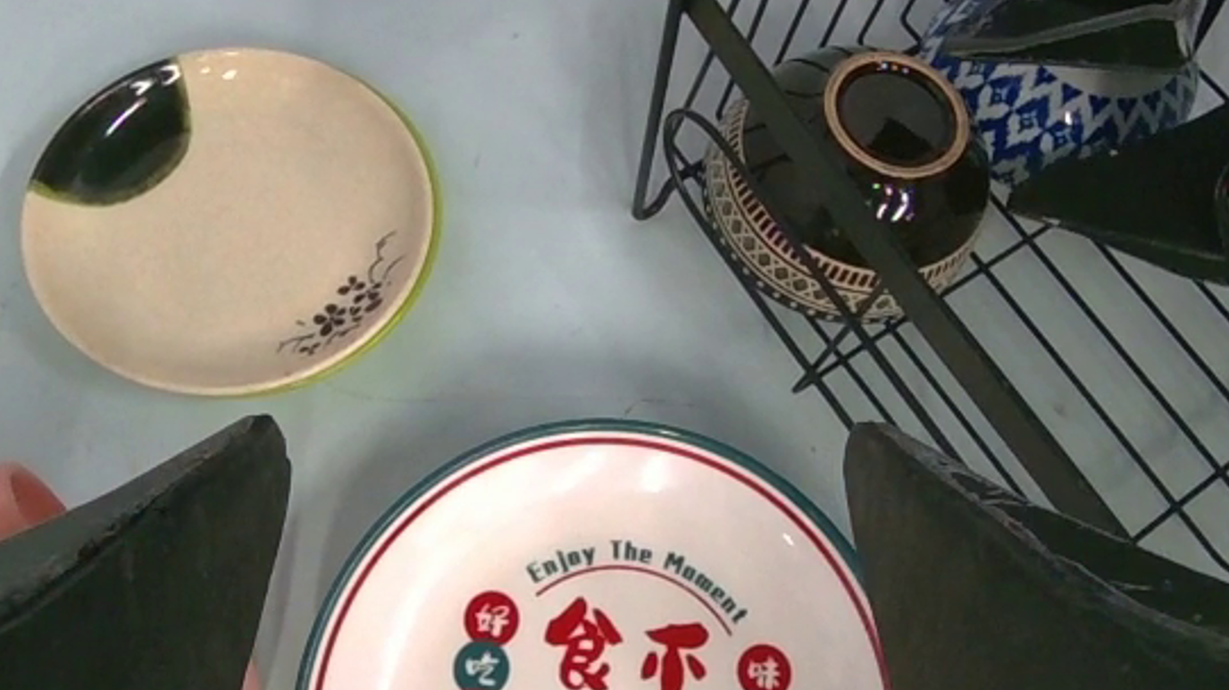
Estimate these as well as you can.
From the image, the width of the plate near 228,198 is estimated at 15.3 centimeters.
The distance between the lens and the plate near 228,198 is 39.3 centimeters.
